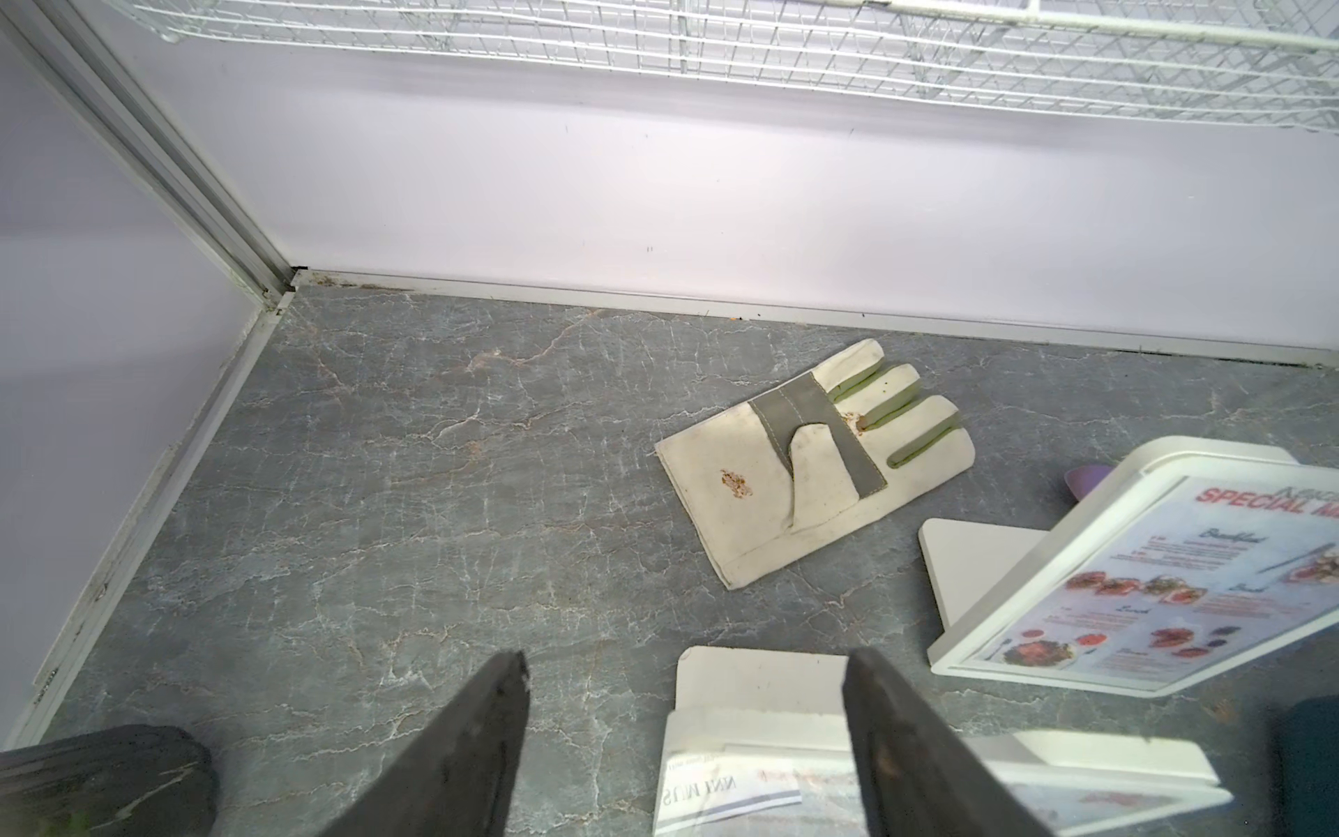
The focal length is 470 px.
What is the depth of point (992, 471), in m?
0.419
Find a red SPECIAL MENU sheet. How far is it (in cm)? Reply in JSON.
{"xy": [1220, 570], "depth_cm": 23.2}
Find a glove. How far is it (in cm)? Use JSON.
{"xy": [797, 466], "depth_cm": 40.1}
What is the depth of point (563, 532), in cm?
37.3
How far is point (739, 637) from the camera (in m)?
0.344
